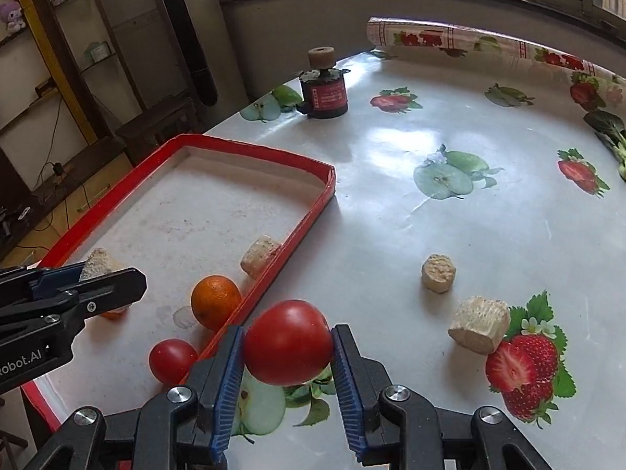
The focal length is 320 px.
(1) If the wrist camera rolled 180 degrees about its lens axis, on which side of the pale cork-like chunk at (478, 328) would the red tomato at (286, 349) appear, right or left?
Solution: right
(2) Suppose the image were accidentally flipped horizontally. Would the pale cork-like chunk then show up to the right or left of the red tomato at (286, 349)?
Solution: left
